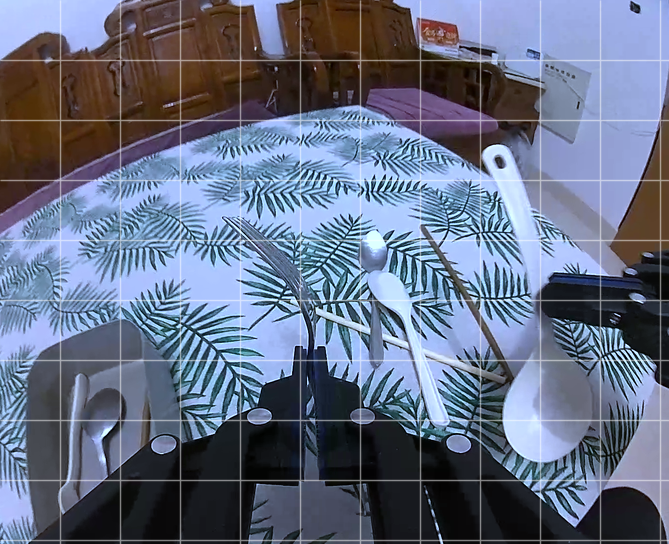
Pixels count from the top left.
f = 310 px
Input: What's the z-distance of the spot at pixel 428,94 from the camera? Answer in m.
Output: 1.196
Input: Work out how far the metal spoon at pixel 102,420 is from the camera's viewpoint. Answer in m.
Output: 0.169
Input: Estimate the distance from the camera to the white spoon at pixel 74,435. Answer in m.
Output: 0.157
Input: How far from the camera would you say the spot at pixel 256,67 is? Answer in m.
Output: 1.034
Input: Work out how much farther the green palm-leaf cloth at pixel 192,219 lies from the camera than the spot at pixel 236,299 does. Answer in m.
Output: 0.088
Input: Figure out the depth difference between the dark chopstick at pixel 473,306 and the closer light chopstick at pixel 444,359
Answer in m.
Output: 0.036
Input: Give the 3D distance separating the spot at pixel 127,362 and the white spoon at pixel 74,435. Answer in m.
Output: 0.087
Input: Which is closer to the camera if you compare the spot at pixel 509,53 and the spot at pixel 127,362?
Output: spot at pixel 127,362
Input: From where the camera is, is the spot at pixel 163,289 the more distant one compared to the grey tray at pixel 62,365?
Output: Yes
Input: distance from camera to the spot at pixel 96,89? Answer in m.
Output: 0.768
